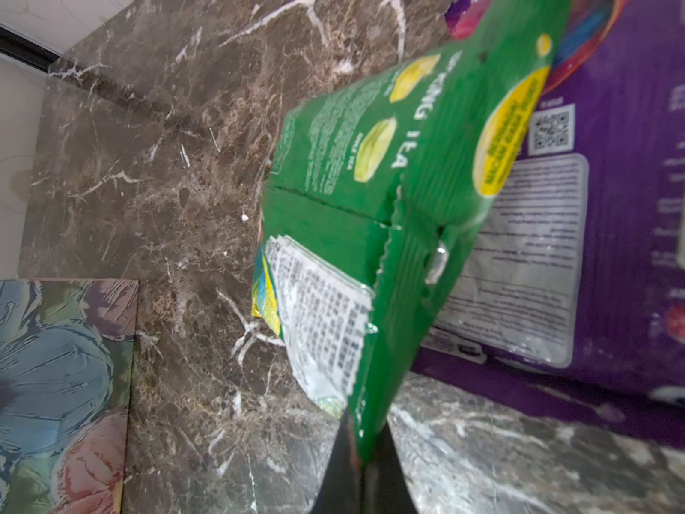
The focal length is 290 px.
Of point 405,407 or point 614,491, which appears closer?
point 614,491

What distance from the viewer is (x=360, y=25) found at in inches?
6.83

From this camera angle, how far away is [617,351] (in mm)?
75

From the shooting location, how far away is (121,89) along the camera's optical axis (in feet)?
1.181

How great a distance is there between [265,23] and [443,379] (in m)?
0.261

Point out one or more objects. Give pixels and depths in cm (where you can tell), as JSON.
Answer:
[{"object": "green packet", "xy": [421, 178]}, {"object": "purple packet", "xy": [620, 223], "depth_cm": 7.1}]

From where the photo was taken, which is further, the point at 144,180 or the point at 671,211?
the point at 144,180

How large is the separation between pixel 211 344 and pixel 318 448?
11.2cm

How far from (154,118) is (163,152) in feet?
0.148

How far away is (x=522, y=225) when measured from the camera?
0.091 meters

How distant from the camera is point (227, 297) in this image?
0.724ft

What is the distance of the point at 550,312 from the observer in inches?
3.42

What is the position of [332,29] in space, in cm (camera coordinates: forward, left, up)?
(18.6, 0.5, 13.8)

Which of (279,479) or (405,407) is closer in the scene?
(405,407)

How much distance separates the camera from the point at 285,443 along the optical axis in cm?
17.9

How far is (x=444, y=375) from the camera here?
0.358 ft

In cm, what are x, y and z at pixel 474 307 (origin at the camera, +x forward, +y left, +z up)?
(10.8, -5.1, -1.8)

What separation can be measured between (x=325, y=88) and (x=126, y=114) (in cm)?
28.8
